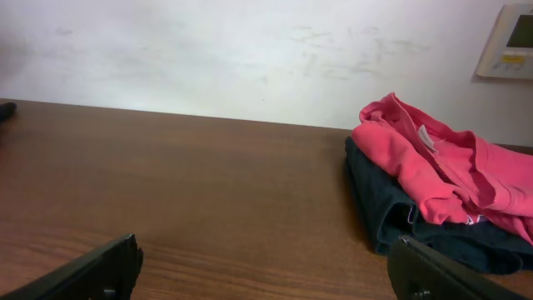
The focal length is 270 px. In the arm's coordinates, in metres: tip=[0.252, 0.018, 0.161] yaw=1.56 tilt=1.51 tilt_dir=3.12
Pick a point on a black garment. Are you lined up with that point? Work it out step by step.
Black garment: at (493, 251)
Going straight down, the gripper lands: below the picture
Gap right in the picture ~ 0.253 m
Gap up in the picture ~ 0.136 m
Picture right, in the arm's axes = (cos(yaw), sin(yaw)) = (cos(1.56), sin(1.56)) = (0.011, 1.000)
Picture up, in the arm's axes = (-sin(yaw), cos(yaw)) = (-1.000, 0.011)
Move = gap right * picture right + gap up * picture up = 0.253 * (0.011, 1.000) + 0.136 * (-1.000, 0.011) = (-0.133, 0.254) m
Goal = tip + move = (0.252, 0.018) + (-0.133, 0.254) = (0.119, 0.272) m
Distance to move = sqrt((-0.133)**2 + 0.254**2) = 0.287 m
Lined up (within 0.02 m)? 0.287 >= 0.02, so no
